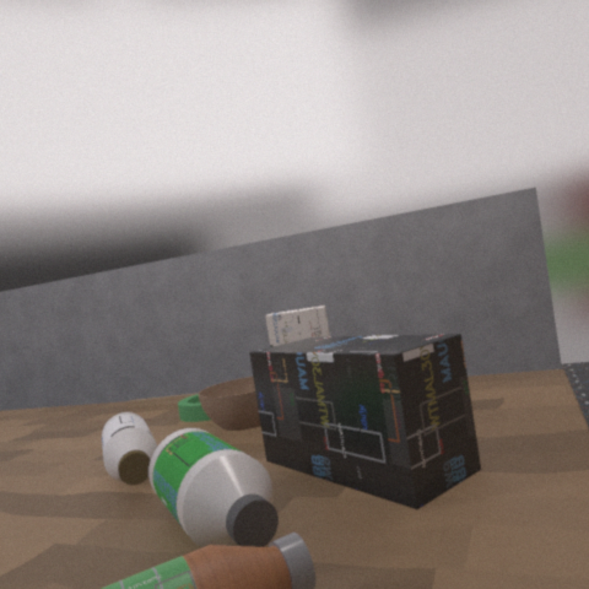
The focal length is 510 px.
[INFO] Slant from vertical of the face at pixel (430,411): 0°
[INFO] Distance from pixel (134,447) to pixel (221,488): 21 cm
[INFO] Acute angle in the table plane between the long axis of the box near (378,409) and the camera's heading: 36°
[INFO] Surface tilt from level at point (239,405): 77°
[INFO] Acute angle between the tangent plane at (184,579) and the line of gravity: 63°
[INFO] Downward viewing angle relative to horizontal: 1°
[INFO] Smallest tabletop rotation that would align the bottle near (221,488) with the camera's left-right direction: 63°
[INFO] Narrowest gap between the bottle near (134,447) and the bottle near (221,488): 6 cm
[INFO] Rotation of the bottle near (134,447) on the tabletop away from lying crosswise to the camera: 68°
